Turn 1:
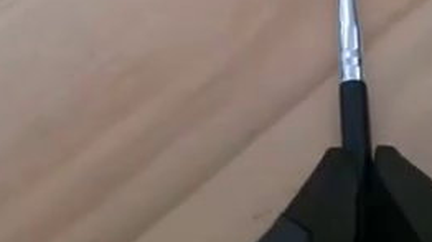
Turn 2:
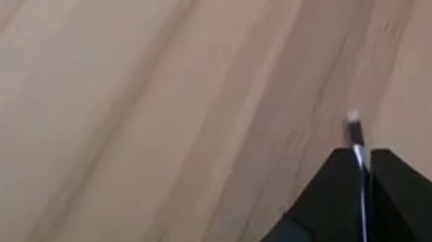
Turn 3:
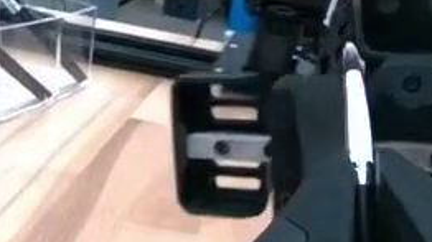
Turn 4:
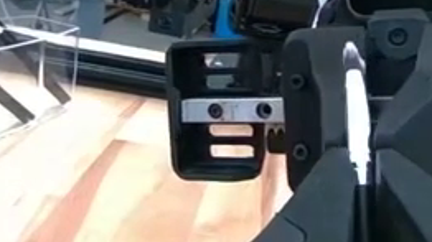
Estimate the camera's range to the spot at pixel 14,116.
0.487 metres

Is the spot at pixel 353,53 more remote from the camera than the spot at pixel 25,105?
no

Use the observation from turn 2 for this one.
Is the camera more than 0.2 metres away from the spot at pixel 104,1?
no

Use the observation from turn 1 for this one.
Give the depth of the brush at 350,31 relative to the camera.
0.096 metres

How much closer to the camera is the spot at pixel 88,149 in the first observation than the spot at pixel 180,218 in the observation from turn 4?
0.287 metres

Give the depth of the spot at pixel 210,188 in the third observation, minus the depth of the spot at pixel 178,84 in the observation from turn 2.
0.115 metres

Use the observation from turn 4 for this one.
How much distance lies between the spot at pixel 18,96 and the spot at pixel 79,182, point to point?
0.111 metres

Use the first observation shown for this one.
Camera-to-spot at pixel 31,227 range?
0.105 metres

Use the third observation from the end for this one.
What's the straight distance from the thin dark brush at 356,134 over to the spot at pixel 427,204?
0.036 metres

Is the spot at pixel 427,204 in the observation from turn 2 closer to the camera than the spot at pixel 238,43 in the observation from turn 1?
yes

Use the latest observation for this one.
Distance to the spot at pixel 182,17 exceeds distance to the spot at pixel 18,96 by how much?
1.718 metres

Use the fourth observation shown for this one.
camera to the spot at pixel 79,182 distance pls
0.425 metres

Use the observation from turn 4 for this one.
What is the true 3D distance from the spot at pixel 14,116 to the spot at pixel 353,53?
0.385 metres

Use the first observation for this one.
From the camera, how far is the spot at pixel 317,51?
0.097 metres

